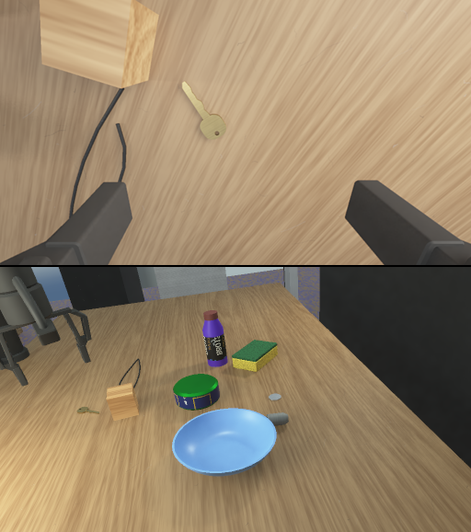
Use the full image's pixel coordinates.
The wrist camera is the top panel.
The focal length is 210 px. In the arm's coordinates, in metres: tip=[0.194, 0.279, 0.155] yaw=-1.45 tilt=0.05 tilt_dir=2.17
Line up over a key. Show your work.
Key: at (208, 119)
Where the gripper would land: (231, 133)
Offset right in the picture ~ -0.020 m
Offset up in the picture ~ 0.013 m
Picture right, in the arm's axes = (cos(yaw), sin(yaw)) = (cos(-1.45), sin(-1.45)) = (0.121, -0.993)
Picture up, in the arm's axes = (-sin(yaw), cos(yaw)) = (0.993, 0.121)
Move = offset right * picture right + offset up * picture up = -0.020 * (0.121, -0.993) + 0.013 * (0.993, 0.121) = (0.010, 0.021) m
New position = tip + move = (0.194, 0.279) + (0.010, 0.021) = (0.204, 0.300) m
Distance to move = sqrt(0.010**2 + 0.021**2) = 0.023 m
Lined up before moving (within 0.02 m)? 0.023 >= 0.02, so no
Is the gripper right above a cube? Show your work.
Cube: at (98, 37)
Where the gripper would land: (231, 133)
Offset right in the picture ~ -0.074 m
Offset up in the picture ~ 0.070 m
Picture right, in the arm's axes = (cos(yaw), sin(yaw)) = (cos(-1.45), sin(-1.45)) = (0.121, -0.993)
Picture up, in the arm's axes = (-sin(yaw), cos(yaw)) = (0.993, 0.121)
Move = offset right * picture right + offset up * picture up = -0.074 * (0.121, -0.993) + 0.070 * (0.993, 0.121) = (0.061, 0.082) m
New position = tip + move = (0.194, 0.279) + (0.061, 0.082) = (0.255, 0.361) m
Distance to move = sqrt(0.061**2 + 0.082**2) = 0.102 m
Lined up (within 0.02 m)? 0.102 >= 0.02, so no
